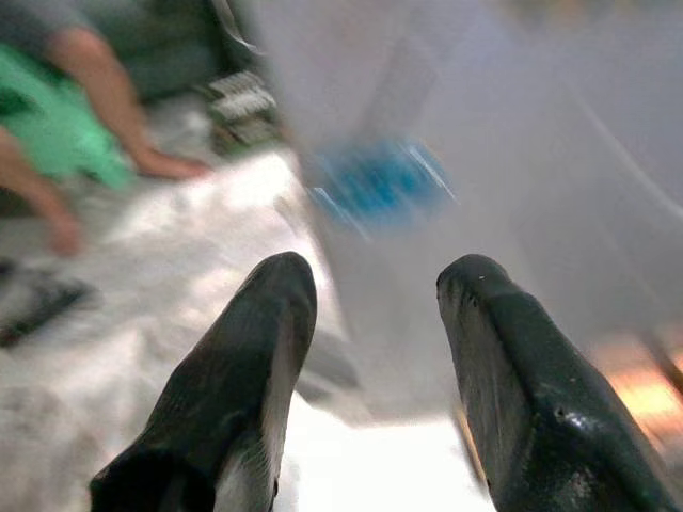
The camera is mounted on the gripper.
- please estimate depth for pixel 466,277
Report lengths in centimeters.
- About 8.5 cm from the camera.
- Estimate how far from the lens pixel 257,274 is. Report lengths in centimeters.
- 8.7 cm or so.
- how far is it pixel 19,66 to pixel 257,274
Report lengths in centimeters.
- That's roughly 120.9 cm.
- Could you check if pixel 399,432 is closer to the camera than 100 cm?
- Yep.
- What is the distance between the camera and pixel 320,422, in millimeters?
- Somewhere near 871 mm.
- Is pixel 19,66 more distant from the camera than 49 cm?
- Yep.
